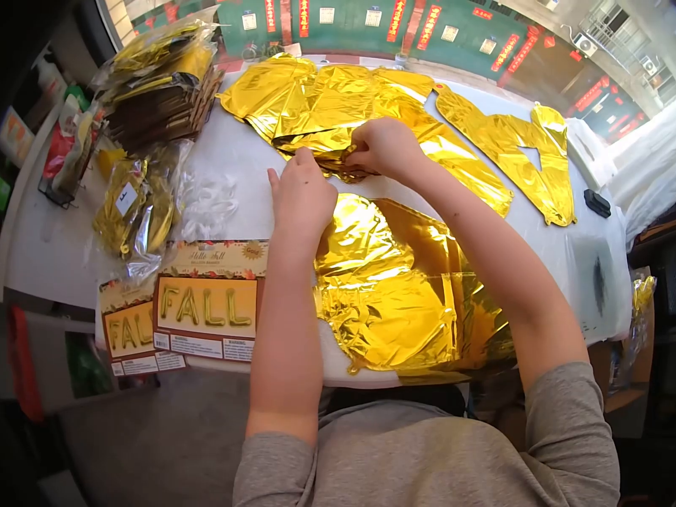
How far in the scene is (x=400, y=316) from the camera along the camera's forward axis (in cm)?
33.3

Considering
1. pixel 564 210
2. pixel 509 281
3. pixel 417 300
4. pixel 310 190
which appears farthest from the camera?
pixel 564 210

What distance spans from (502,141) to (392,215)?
29.7 centimetres

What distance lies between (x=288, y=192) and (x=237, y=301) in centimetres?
15.4

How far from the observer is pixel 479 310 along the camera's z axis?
33.2 centimetres

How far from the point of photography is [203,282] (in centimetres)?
32.5

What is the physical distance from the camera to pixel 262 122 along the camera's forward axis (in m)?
0.401

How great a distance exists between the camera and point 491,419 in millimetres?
800

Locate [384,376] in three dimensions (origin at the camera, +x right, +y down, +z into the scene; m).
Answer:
(0.059, 0.164, 0.315)

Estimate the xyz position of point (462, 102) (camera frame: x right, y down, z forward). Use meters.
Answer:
(0.249, -0.328, 0.438)

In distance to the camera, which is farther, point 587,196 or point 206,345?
point 587,196

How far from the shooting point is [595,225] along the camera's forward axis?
1.262 ft

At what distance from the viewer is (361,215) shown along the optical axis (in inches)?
14.47

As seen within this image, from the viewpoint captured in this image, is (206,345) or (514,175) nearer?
(206,345)

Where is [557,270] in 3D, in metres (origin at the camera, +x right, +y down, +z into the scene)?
(0.396, 0.024, 0.350)

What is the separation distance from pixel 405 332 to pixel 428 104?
42.7 centimetres

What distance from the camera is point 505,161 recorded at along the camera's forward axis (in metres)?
0.406

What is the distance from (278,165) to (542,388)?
0.458 meters

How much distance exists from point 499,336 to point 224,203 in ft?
1.528

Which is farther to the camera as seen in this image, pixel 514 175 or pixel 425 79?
pixel 425 79

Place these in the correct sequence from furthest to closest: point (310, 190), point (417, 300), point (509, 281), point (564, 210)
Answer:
point (564, 210) > point (417, 300) > point (310, 190) > point (509, 281)

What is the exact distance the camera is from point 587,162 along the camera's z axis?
1.302 feet

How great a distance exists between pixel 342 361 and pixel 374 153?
26.9 centimetres
